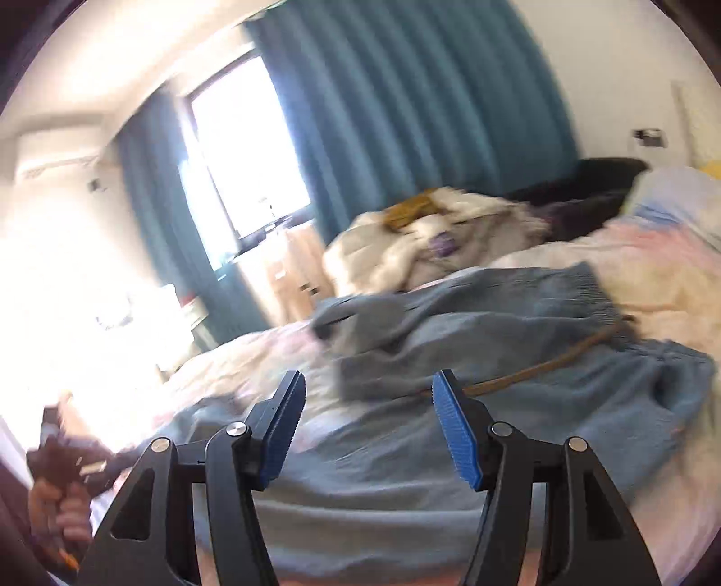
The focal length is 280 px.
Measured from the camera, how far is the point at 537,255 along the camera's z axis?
52.4 centimetres

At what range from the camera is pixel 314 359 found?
516 millimetres

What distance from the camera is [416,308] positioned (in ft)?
1.416

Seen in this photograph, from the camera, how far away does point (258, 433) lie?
76 mm

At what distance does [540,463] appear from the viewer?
0.062m

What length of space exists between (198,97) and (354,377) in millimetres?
2267

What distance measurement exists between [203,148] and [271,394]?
193.0 cm

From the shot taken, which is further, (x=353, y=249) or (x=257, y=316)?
(x=257, y=316)

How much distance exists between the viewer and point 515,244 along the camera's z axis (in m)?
0.937

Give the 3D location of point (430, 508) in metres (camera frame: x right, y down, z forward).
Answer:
(0.059, 0.190, 0.199)

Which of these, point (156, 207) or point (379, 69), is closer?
point (379, 69)

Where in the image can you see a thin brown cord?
(554, 361)

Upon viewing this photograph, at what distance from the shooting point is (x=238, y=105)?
1.372 metres

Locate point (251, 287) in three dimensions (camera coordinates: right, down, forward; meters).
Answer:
(-0.790, -0.108, 1.774)

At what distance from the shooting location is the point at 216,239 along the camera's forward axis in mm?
1598

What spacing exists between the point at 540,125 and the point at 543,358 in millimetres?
1623

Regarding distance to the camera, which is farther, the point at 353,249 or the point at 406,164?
the point at 406,164

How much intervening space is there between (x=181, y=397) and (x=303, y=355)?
0.342 metres
